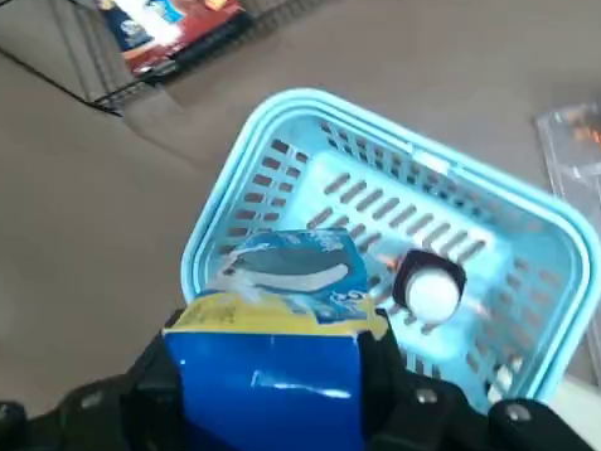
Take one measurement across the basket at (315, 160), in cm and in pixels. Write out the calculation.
Actual size ≈ 31.9 cm
Opposite edges: (218, 179), (579, 338)
Apparent size = √((579 − 218)² + (338 − 179)²) = 394 px
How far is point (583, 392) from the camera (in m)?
0.528
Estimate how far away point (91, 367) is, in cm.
63.7
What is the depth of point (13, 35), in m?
0.696
